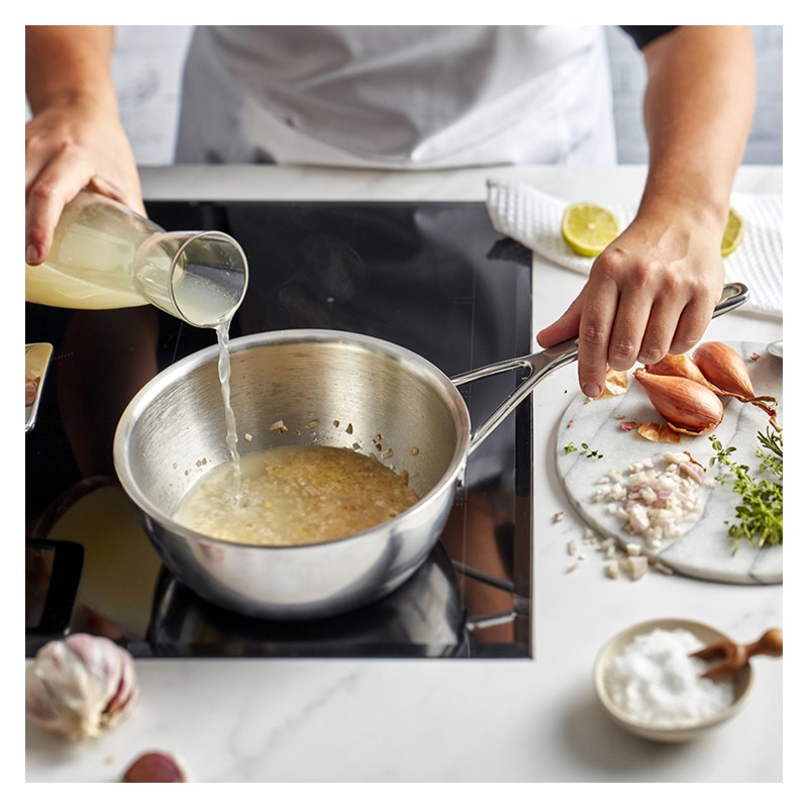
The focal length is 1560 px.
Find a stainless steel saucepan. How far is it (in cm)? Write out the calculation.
Pixel: (320, 415)
Edges: (138, 506), (744, 299)
Apparent size = sqrt((744 - 138)^2 + (506 - 299)^2) = 640 px
True size ≈ 38.4 cm
Distance = focal length * true size / apparent size = 1560 * 38.4 / 640 = 93.6 cm
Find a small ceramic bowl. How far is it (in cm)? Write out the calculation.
Pixel: (650, 727)
Edges: (594, 671), (745, 697)
Apparent size = sqrt((745 - 594)^2 + (697 - 671)^2) = 153 px
True size ≈ 7.7 cm
Distance = focal length * true size / apparent size = 1560 * 7.7 / 153 = 78.5 cm
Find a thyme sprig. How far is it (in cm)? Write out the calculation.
Pixel: (755, 490)
Edges: (758, 432), (761, 546)
Apparent size = sqrt((761 - 758)^2 + (546 - 432)^2) = 114 px
True size ≈ 6.6 cm
Distance = focal length * true size / apparent size = 1560 * 6.6 / 114 = 90.3 cm
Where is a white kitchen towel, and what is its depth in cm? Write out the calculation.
Pixel: (741, 265)
Edges: (489, 210), (782, 257)
Apparent size = sqrt((782 - 489)^2 + (257 - 210)^2) = 297 px
True size ≈ 21.6 cm
Distance = focal length * true size / apparent size = 1560 * 21.6 / 297 = 113.5 cm
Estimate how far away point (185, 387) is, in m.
0.945
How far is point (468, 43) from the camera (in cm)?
117.8
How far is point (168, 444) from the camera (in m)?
0.947
